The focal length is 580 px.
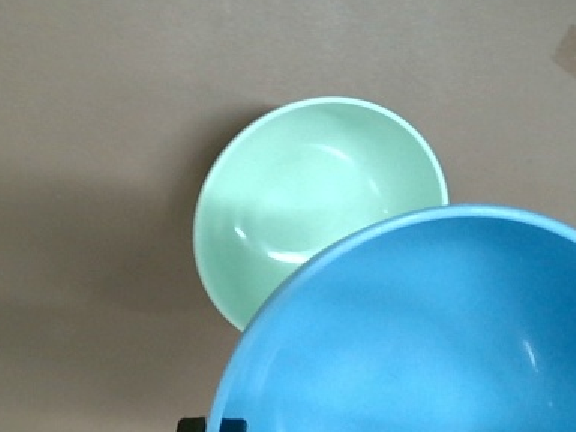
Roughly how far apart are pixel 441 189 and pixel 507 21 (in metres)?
0.12

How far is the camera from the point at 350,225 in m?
0.34

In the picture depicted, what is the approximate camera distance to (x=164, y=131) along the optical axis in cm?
31.5

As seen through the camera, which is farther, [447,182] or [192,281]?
[447,182]

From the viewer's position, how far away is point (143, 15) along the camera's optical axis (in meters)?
0.30

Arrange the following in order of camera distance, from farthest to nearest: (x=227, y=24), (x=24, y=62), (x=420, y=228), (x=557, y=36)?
(x=557, y=36)
(x=227, y=24)
(x=24, y=62)
(x=420, y=228)

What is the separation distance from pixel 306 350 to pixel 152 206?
173 millimetres

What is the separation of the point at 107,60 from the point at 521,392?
244 mm

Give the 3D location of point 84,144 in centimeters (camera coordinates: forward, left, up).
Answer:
(30.6, 10.9, 3.8)

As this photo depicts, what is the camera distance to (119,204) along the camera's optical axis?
31.8cm

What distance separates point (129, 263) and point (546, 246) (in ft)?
0.77

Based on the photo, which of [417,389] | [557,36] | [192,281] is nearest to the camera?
[417,389]

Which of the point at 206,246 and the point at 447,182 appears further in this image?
the point at 447,182

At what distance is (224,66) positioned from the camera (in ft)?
1.03

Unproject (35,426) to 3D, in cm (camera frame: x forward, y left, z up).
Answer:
(33.8, 15.3, -12.8)

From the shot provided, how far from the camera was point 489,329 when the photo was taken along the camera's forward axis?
179 millimetres

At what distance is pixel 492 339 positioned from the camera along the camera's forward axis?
0.591ft

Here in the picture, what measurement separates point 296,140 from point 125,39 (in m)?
0.10

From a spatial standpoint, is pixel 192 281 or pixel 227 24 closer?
pixel 227 24

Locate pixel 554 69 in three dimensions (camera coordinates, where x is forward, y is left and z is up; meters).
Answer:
(0.369, -0.163, 0.089)

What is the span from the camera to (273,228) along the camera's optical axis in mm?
331

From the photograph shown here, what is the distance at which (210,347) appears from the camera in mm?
354
